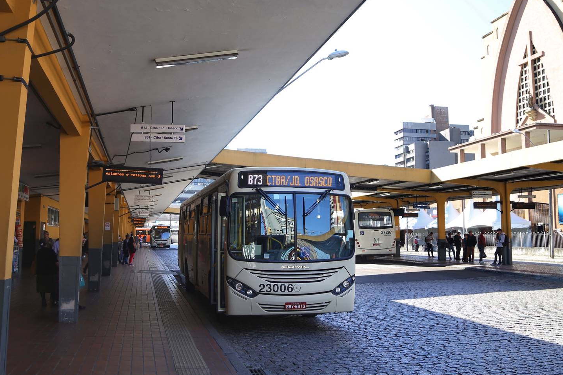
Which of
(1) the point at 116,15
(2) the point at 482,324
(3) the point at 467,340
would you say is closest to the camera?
(1) the point at 116,15

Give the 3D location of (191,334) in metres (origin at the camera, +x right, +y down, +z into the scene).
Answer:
(-1.54, 2.52, 9.50)

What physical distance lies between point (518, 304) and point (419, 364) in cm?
714

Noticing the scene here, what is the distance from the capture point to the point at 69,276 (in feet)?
34.1

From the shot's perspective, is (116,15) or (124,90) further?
(124,90)

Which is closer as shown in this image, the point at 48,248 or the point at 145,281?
the point at 48,248

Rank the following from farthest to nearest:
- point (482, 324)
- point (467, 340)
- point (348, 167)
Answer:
point (348, 167), point (482, 324), point (467, 340)

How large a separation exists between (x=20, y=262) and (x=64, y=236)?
13.0 m

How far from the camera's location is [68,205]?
33.4 feet

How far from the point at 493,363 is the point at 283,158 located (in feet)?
63.9

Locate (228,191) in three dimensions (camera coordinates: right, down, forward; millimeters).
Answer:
(-983, 64, 10223)

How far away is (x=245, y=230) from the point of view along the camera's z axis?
32.3 ft

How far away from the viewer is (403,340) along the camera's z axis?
8.88m

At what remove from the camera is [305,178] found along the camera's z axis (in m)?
10.2

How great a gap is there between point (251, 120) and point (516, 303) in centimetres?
801

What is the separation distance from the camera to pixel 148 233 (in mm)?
79172

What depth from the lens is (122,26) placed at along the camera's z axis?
686 centimetres

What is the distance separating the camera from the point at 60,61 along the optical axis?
773 cm

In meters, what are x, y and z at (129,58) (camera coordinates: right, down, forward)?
(-2.25, -1.91, 8.07)

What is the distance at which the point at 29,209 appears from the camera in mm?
24720

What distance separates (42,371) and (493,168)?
2159cm

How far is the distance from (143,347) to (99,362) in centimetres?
102

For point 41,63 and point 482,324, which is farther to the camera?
point 482,324
